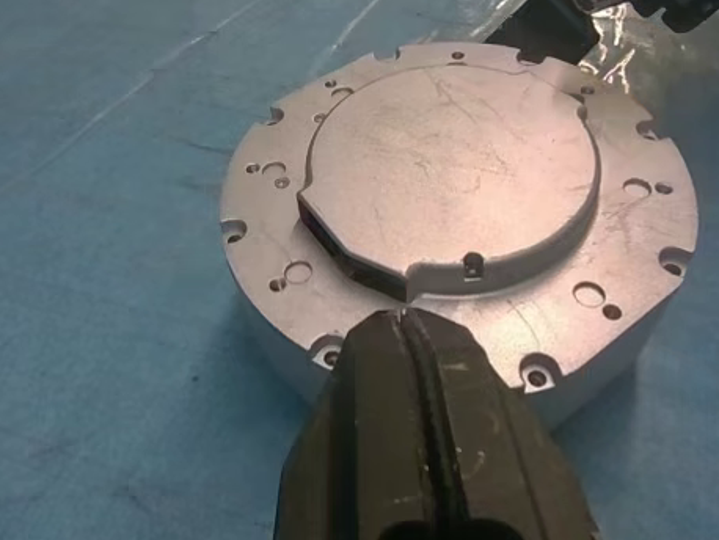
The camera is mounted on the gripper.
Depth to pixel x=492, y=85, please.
Somewhere near 13.8cm.
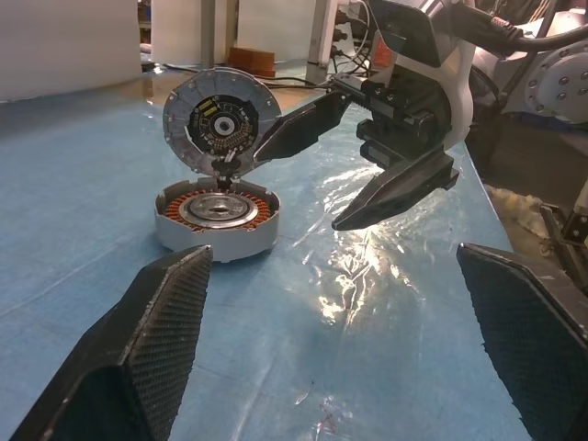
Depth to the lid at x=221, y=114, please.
Somewhere near 28.4cm.
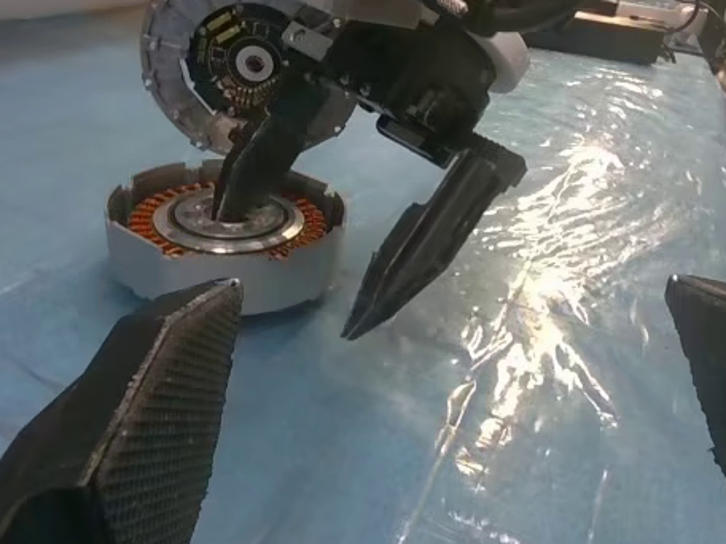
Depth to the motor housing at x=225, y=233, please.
Somewhere near 23.6cm.
